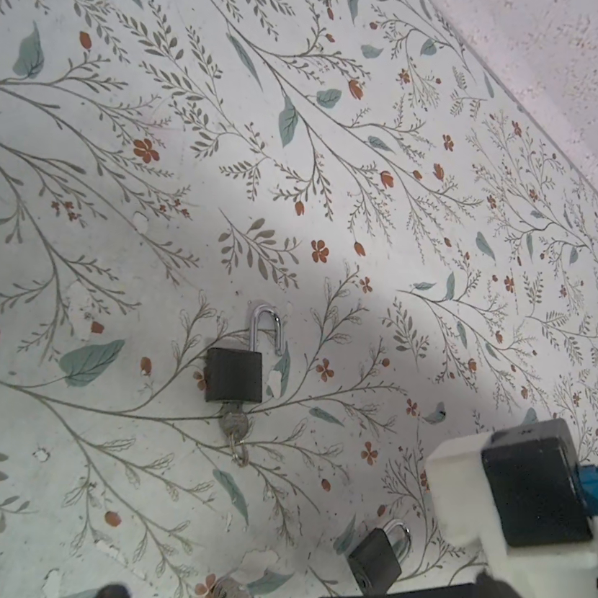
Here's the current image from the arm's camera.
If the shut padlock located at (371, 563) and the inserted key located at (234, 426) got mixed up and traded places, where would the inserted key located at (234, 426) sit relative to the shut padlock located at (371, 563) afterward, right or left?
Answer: right
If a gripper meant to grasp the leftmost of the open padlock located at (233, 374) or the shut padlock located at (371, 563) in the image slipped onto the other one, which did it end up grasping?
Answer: the shut padlock
